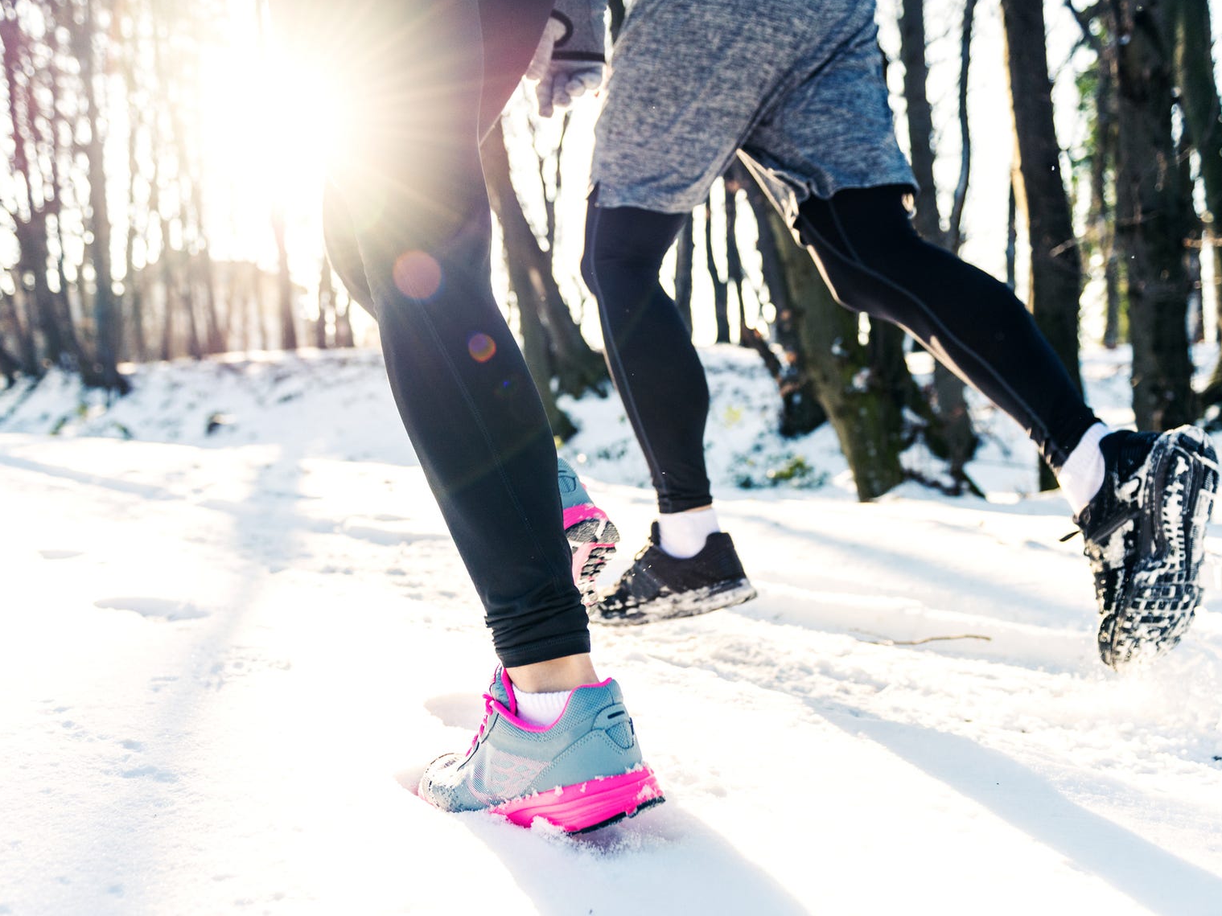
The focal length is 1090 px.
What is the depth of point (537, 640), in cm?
111.0
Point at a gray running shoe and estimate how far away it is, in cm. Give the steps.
Pixel: (548, 764)
Opposite edges: (421, 775), (642, 757)
Apparent size = √((642 - 421)² + (775 - 757)²) = 222 px
Physical size ≈ 22.1 cm
Depth = focal length · physical size / apparent size = 1090 · 22.1 / 222 = 108.5 cm
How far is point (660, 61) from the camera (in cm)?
159.8
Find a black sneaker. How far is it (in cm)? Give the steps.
Pixel: (1149, 538)
Opposite edges: (1129, 662), (1164, 433)
Apparent size = √((1164 - 1129)² + (662 - 433)²) = 232 px
Physical size ≈ 29.1 cm
Depth = focal length · physical size / apparent size = 1090 · 29.1 / 232 = 136.7 cm
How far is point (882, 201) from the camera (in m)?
1.60
